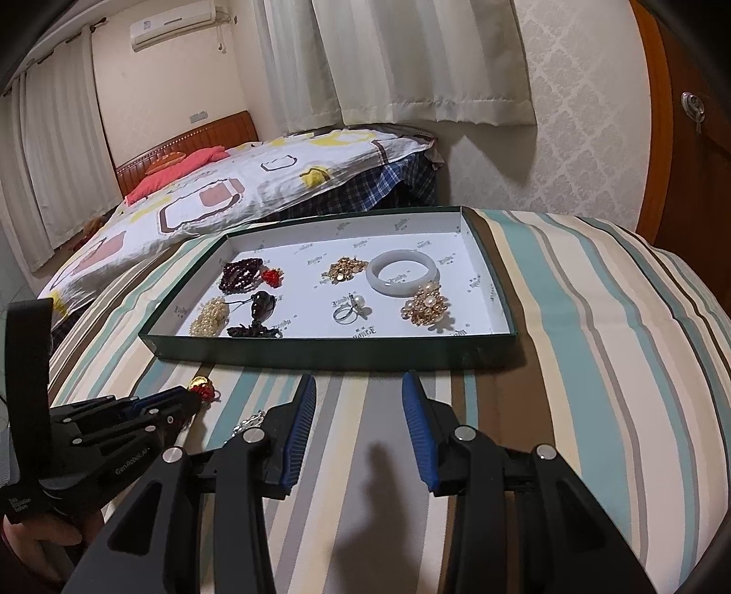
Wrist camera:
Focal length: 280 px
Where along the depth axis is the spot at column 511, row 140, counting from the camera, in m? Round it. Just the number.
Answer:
0.60
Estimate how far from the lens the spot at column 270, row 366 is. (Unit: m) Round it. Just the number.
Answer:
0.21
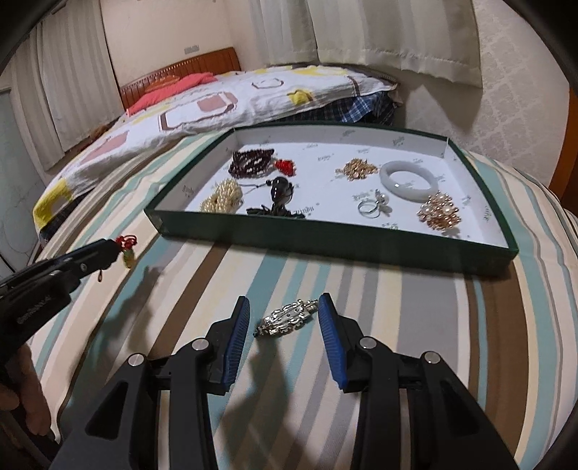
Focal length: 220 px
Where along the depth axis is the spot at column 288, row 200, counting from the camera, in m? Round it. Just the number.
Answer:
0.21
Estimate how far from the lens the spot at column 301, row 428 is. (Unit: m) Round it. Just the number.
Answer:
0.09
